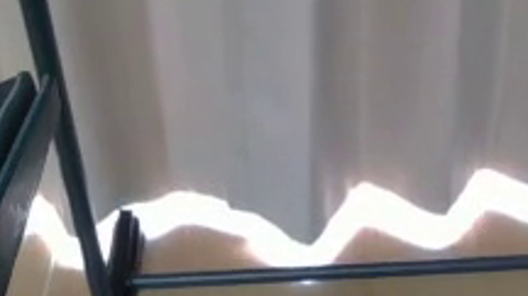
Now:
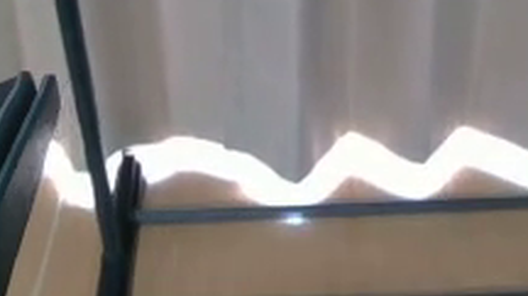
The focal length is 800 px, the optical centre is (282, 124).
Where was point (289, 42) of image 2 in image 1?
[295, 97]
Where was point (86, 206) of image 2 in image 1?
[78, 272]
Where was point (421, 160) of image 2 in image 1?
[442, 211]
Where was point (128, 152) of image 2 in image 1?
[124, 208]
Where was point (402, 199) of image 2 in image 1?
[421, 255]
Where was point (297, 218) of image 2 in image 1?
[308, 280]
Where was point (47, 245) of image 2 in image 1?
out of view
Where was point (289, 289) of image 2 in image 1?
out of view
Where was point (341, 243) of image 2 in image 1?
out of view
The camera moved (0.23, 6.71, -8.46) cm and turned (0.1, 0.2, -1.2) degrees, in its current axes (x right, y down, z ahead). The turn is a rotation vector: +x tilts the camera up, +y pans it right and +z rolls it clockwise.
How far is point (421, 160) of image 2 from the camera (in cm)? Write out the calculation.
Same point in image 1: (442, 211)
Lens distortion: small
With the camera's turn undone = (442, 211) rotated by (-0.1, -0.2, 1.2) degrees = (437, 216)
Shift in y = 216 − 160 = 56 px
Pixels from centre = 216 − 124 = 92 px
Depth = (focal length × move down − pixels from centre × move ahead) ÷ shift = (800 × 6.71 − 92 × (-8.46)) ÷ 56 = (5368 − (-778.32)) ÷ 56 = 6146.32 ÷ 56 = 109.8 cm
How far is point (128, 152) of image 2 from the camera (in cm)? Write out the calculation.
Same point in image 1: (124, 208)
Lens distortion: small
With the camera's turn undone = (124, 208) rotated by (-0.1, -0.2, 1.2) degrees = (119, 206)
Shift in y = 206 − 152 = 54 px
Pixels from centre = 206 − 124 = 82 px
Depth = (focal length × move down − pixels from centre × move ahead) ÷ shift = (800 × 6.71 − 82 × (-8.46)) ÷ 54 = (5368 − (-693.72)) ÷ 54 = 6061.72 ÷ 54 = 112.3 cm
